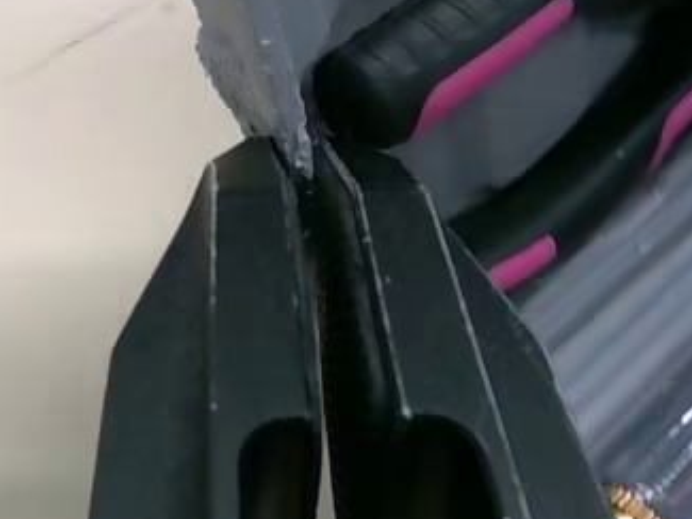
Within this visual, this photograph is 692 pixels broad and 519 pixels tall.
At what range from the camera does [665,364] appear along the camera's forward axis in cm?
14.0

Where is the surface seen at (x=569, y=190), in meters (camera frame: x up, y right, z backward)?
(0.011, 0.033, -0.128)

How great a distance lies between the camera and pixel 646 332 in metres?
0.140

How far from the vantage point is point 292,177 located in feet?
0.269

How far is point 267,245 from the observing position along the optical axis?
6.9cm

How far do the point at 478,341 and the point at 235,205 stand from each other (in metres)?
0.023

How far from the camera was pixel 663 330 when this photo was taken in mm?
141

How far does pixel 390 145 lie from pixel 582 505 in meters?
0.048

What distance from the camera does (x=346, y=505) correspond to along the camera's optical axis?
0.223 feet

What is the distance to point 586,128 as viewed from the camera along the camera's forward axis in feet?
0.444

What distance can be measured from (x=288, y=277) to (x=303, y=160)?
0.021 metres

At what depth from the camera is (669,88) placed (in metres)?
0.135

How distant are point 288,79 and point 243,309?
0.096 ft

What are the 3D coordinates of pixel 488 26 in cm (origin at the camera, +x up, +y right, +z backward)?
(2.8, 1.7, -10.1)

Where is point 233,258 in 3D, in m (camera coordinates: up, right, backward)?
(0.000, -0.009, -0.067)

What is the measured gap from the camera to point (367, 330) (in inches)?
2.54
